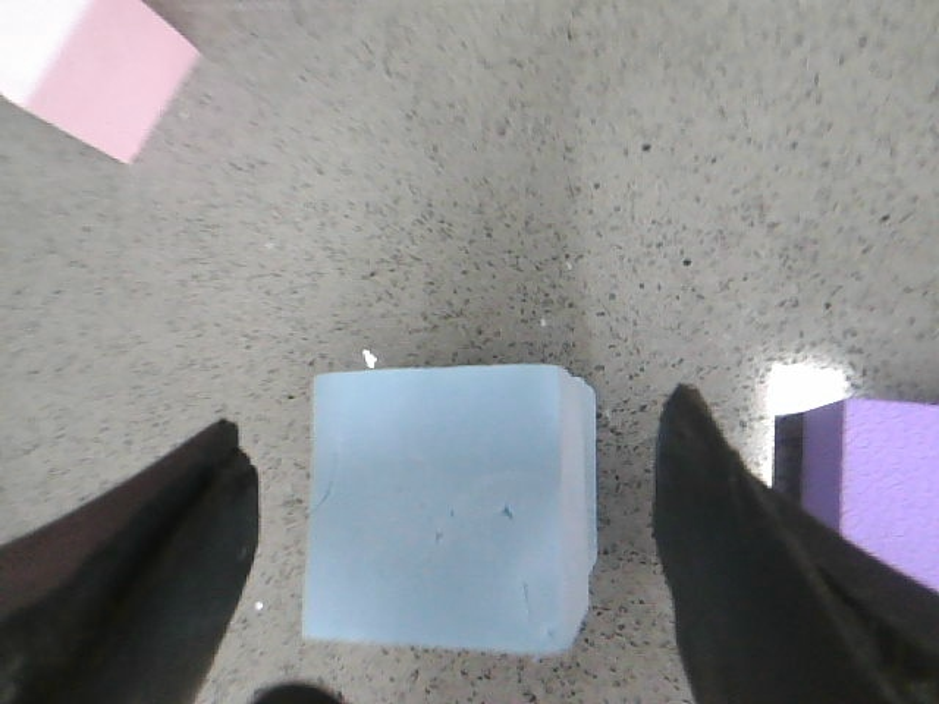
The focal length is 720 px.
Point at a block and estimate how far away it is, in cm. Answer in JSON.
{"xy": [455, 502], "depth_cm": 15.2}
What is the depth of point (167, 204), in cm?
32.5
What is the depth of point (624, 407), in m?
0.261
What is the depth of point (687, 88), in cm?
27.5
